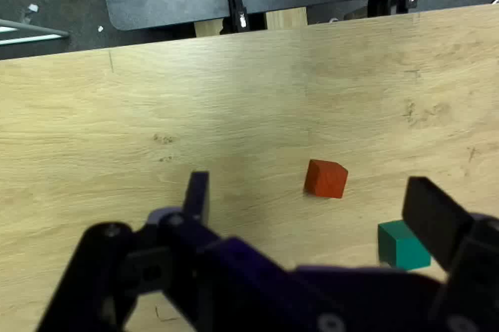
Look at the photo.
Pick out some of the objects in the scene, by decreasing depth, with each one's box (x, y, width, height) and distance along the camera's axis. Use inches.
1. green cube: [378, 221, 53, 49]; 19.6 in
2. red cube: [305, 159, 43, 40]; 18.8 in

